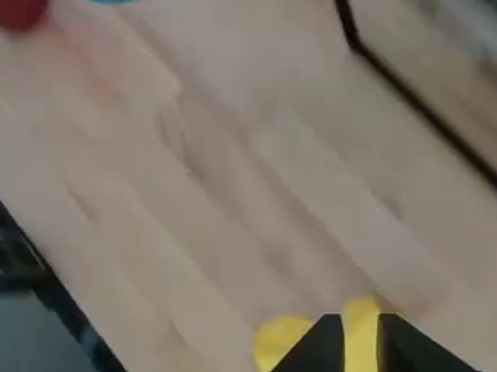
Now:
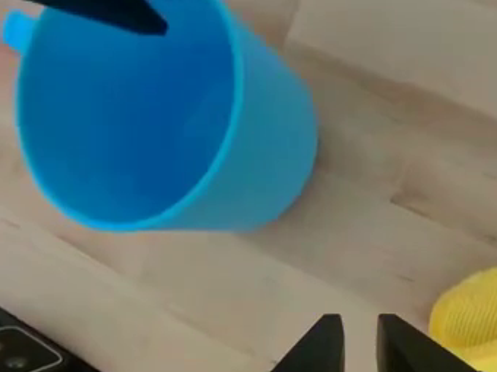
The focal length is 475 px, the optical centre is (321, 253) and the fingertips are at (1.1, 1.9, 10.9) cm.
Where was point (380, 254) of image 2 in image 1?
[249, 283]
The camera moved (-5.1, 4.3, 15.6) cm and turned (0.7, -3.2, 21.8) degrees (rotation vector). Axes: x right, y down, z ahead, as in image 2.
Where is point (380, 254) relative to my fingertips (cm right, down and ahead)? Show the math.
In image 1: (249, 283)
Lens distortion: small
Without the rotation = (249, 283) rotated by (-0.7, 3.2, -21.8) degrees = (292, 308)
Shift in x = 292 − 380 = -88 px
Pixels from centre = 292 − 321 = -29 px
Depth = (focal length × move right − pixels from centre × move ahead) / shift = (475 × (-5.1) − (-29) × 15.6) / (-88) = (-2422.5 − (-452.4)) / (-88) = -1970.1 / (-88) = 22.4 cm
Right of the camera = (x − centre x) × depth / focal length = (380 − 321) × 22.4 / 475 = 2.8 cm
Down from the camera = (y − centre y) × depth / focal length = (254 − 253) × 22.4 / 475 = 0.0 cm
From the fingertips = (right, down, depth) − fingertips = (2.8, 0.0, 22.4) − (1.1, 1.9, 10.9) = (1.7, -1.9, 11.5) cm
Is that point where the fingertips would close? no
